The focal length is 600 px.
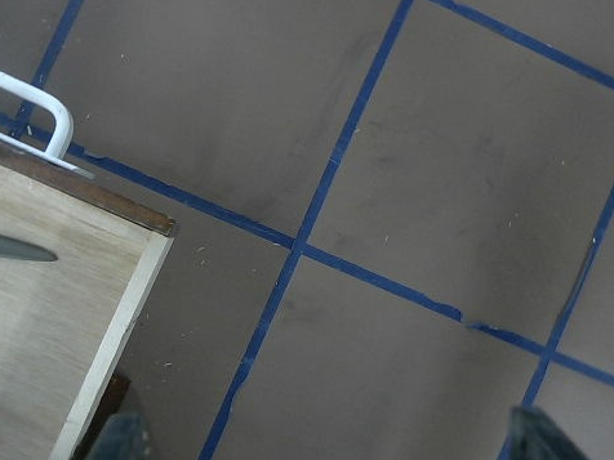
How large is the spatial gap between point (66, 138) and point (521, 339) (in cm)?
40.8

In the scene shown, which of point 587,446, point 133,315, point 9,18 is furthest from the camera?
point 587,446

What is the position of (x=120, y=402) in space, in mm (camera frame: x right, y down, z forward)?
(-146, 135, 466)

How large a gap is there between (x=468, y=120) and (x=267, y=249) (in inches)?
7.99

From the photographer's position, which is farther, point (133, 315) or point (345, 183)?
point (345, 183)

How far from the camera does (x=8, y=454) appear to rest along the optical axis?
13.83 inches

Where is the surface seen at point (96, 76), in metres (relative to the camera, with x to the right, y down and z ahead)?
(-0.169, -0.123, 0.470)

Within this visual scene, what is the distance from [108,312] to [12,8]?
27.1 cm

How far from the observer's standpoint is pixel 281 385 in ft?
1.657

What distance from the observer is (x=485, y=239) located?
1.714ft

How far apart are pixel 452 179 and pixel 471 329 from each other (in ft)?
0.425

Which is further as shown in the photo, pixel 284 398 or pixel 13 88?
pixel 284 398

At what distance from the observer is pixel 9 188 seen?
1.081 ft

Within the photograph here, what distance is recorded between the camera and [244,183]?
19.33 inches

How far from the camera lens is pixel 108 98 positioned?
1.549 ft

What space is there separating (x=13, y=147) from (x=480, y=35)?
387mm

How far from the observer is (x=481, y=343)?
20.77 inches

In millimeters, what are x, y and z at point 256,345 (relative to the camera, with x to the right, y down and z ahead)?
(-43, 96, 500)

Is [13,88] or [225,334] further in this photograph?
[225,334]

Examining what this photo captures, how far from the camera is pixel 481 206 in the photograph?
520 millimetres

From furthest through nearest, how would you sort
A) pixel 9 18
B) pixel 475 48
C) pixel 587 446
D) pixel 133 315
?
pixel 587 446, pixel 475 48, pixel 9 18, pixel 133 315

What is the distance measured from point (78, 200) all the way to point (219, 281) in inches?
7.50

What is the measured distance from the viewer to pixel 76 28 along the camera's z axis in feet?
1.527
